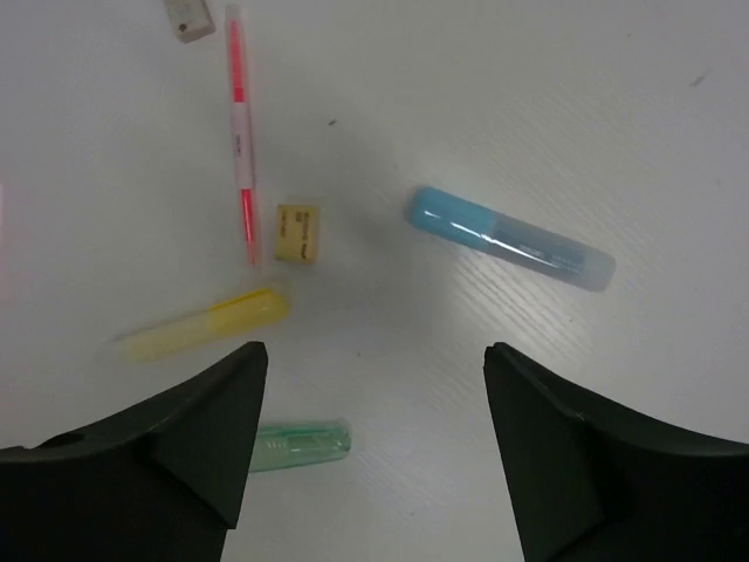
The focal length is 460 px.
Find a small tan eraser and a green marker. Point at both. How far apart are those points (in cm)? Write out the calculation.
Small tan eraser: pixel (296, 233), depth ≈ 26.1 cm
Green marker: pixel (300, 446), depth ≈ 28.3 cm
Gap in the image plane ≈ 12.9 cm
Depth gap = 28.3 − 26.1 = 2.2 cm
Total distance = √(gap in the image plane² + depth gap²) = √(12.9² + 2.2²) = 13.1 cm
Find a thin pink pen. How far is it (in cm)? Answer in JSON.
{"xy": [242, 141], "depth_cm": 26.6}
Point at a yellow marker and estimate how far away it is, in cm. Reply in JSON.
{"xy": [206, 324], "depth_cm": 27.4}
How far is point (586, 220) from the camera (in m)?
0.262
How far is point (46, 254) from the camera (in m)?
0.283
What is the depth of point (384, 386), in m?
0.282
